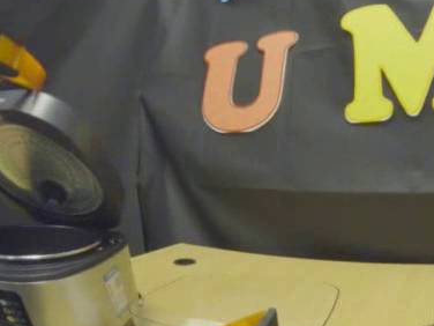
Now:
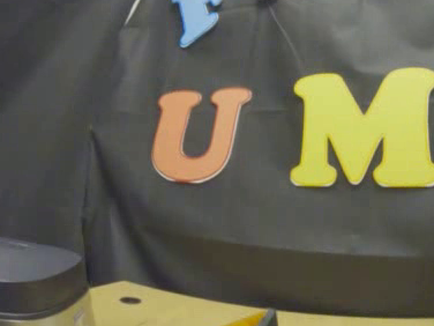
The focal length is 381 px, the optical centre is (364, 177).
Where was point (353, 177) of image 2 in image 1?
[411, 108]
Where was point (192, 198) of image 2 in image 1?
[245, 148]
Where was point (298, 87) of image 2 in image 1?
[345, 21]
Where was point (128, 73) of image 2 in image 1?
[171, 35]
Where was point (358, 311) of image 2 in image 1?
[426, 255]
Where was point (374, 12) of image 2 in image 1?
out of view
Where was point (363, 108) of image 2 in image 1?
[415, 35]
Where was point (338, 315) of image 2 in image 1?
[405, 260]
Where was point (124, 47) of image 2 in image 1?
[164, 12]
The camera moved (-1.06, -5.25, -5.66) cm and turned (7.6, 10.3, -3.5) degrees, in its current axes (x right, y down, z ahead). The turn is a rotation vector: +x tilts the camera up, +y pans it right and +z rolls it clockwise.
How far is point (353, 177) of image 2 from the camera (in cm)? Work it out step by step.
Match in image 1: (411, 108)
Lens distortion: too large to triangulate
Depth by eye ≈ 86.4 cm
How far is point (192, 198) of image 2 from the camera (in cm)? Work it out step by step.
Match in image 1: (245, 148)
Lens distortion: too large to triangulate
Depth by eye ≈ 95.5 cm
